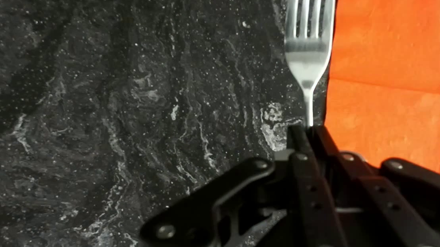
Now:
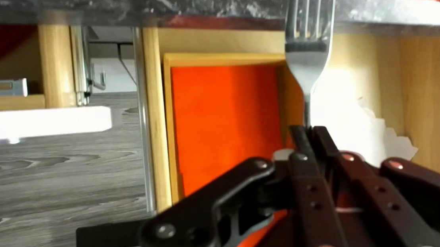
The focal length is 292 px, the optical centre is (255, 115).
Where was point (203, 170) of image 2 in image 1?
out of view
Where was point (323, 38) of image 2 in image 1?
moved
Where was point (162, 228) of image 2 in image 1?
on the gripper
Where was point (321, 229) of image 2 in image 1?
on the gripper
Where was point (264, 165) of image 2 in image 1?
on the gripper
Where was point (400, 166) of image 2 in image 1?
on the gripper
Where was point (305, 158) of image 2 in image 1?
on the gripper
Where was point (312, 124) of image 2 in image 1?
moved
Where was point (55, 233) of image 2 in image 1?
out of view
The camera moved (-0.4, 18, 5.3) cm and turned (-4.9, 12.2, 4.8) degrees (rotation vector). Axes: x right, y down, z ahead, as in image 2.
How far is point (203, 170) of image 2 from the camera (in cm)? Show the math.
Same point in image 1: out of view, so can't triangulate
Depth ≈ 34.1 cm
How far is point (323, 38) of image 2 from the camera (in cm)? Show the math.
Same point in image 1: it moved, so can't triangulate
Depth ≈ 17.0 cm
